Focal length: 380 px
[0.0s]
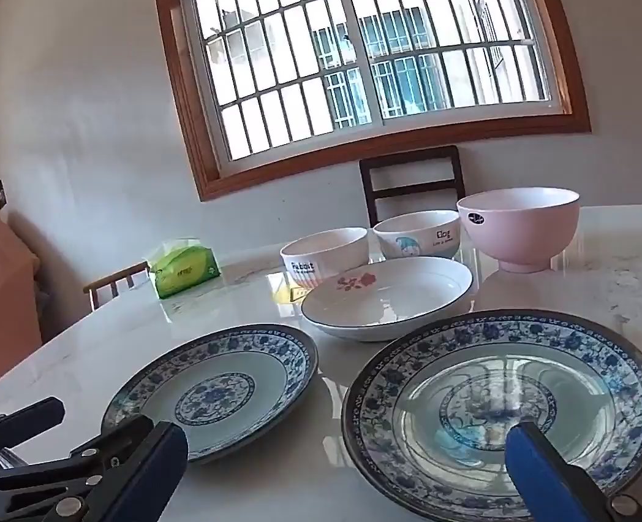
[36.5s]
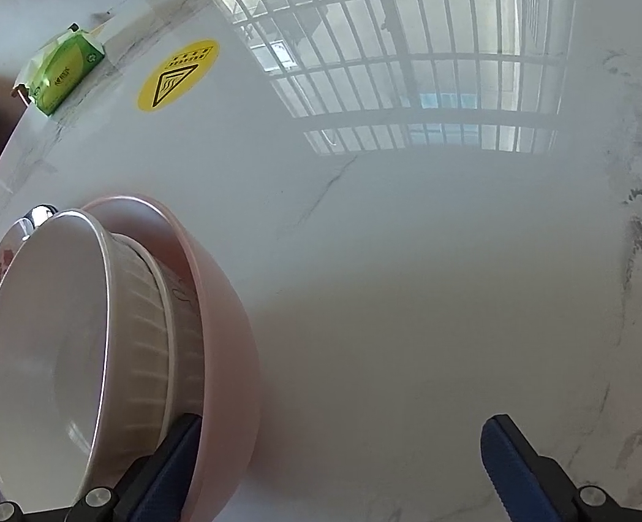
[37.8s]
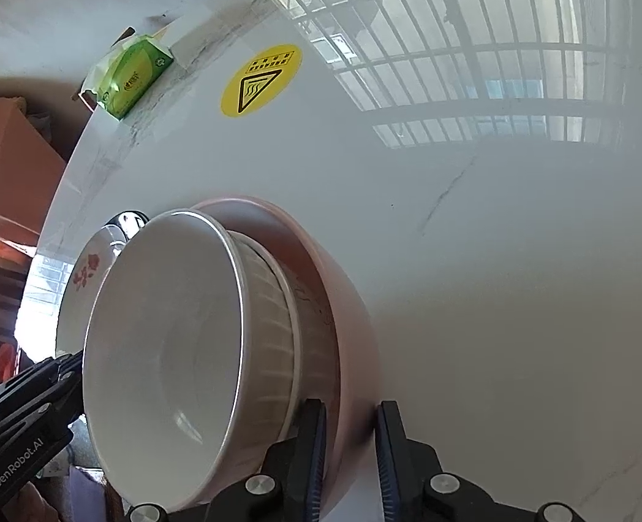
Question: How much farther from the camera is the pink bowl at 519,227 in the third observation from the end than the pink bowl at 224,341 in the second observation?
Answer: 24.2 cm

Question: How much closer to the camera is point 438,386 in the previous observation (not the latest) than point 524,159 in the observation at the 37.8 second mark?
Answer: 3.6 cm

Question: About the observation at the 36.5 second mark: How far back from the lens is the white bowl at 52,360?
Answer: 14.1 cm

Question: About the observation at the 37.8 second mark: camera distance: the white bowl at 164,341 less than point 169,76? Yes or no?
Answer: yes

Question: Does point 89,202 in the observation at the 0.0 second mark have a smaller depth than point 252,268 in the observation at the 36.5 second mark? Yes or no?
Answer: no

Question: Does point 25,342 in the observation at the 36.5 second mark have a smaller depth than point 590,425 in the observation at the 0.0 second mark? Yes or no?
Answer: yes

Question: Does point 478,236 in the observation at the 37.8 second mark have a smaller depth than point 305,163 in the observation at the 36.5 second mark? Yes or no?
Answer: yes

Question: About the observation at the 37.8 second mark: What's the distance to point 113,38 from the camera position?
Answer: 129.2 cm

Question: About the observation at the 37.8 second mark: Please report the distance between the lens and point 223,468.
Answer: 9.2 cm

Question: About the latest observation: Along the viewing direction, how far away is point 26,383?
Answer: 16.3 cm

